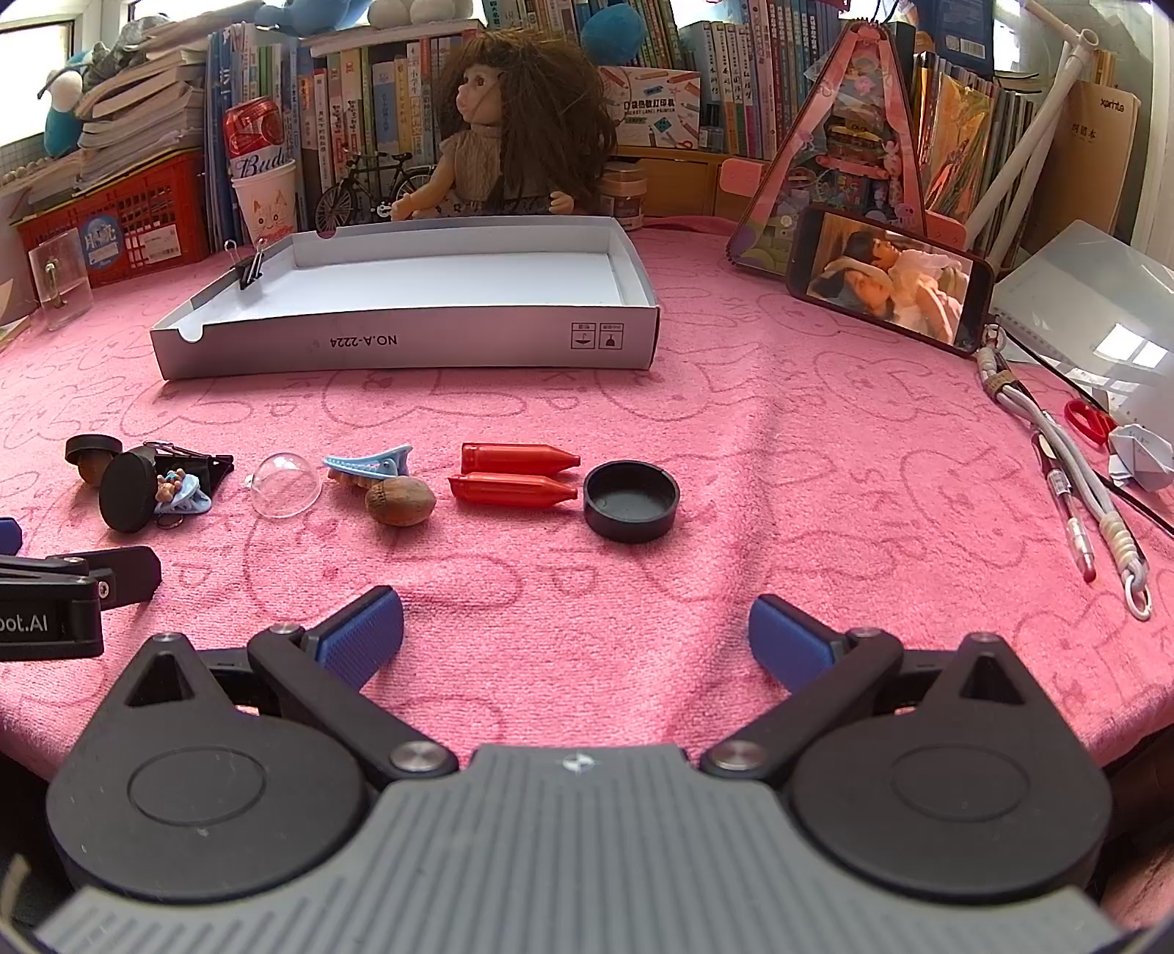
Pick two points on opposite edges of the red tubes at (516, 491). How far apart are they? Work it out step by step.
Physical span ≈ 4.6 cm
Opposite edges: (451, 487), (577, 495)
Span in the image = √((577 - 451)² + (495 - 487)²) = 126 px
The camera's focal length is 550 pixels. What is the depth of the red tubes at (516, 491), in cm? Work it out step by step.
Distance = focal length · physical span / span in the image = 550 · 4.6 / 126 = 20.1 cm
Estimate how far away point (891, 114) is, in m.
0.312
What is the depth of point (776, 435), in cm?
24.1
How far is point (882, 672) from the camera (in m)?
0.072
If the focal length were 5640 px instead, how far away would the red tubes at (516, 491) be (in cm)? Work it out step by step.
Distance = focal length · physical span / span in the image = 5640 · 4.6 / 126 = 205.9 cm
